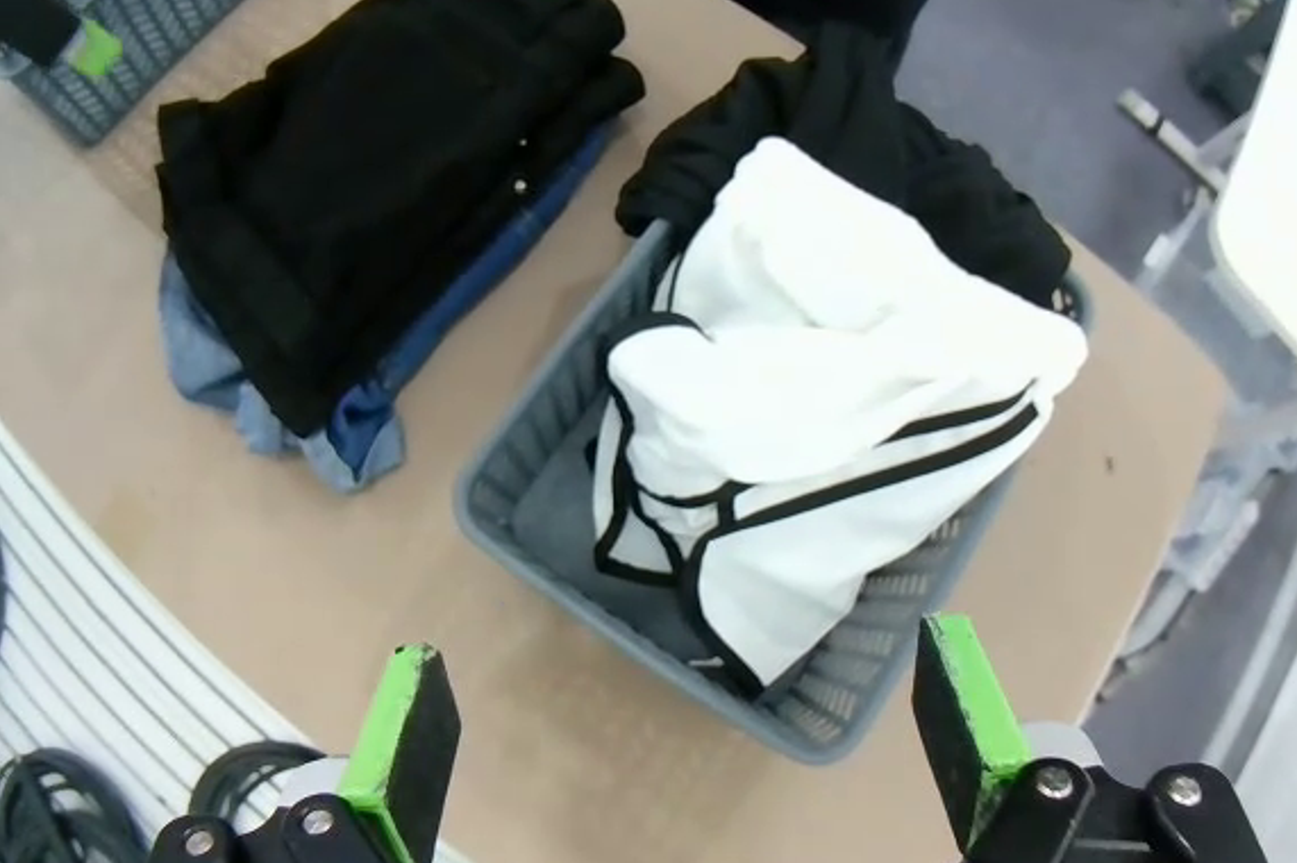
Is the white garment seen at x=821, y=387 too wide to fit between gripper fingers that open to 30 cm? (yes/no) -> No
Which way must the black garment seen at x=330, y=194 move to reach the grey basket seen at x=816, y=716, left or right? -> Right
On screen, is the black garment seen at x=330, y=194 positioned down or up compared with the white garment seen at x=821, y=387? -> Up
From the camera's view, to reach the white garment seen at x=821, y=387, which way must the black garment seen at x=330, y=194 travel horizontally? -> Right
